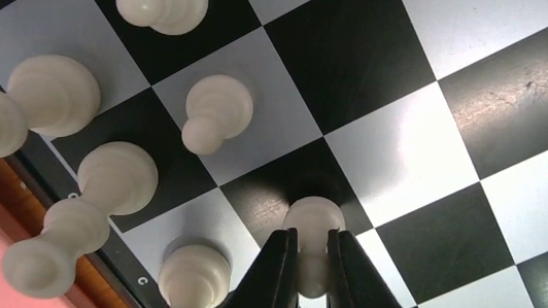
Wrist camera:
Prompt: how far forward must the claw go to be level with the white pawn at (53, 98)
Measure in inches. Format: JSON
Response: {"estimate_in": 0.3}

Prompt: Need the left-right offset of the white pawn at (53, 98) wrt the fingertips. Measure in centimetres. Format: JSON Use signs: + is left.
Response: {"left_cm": 5.7}

